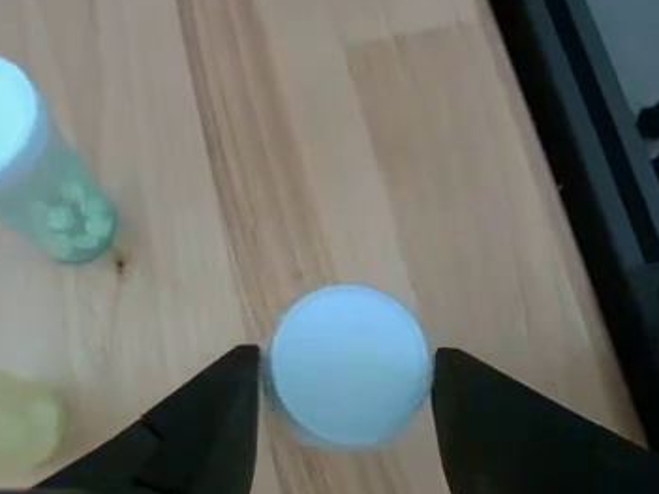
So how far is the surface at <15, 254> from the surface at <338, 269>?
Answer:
approx. 90 mm
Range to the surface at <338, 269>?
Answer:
approx. 170 mm
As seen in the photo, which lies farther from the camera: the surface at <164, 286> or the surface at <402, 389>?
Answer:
the surface at <164, 286>
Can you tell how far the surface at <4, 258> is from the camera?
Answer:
approx. 163 mm
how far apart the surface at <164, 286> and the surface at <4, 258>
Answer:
approx. 46 mm
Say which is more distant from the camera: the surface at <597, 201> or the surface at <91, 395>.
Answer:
the surface at <597, 201>
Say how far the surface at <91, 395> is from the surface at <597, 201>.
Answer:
approx. 150 mm
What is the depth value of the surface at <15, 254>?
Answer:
approx. 164 mm
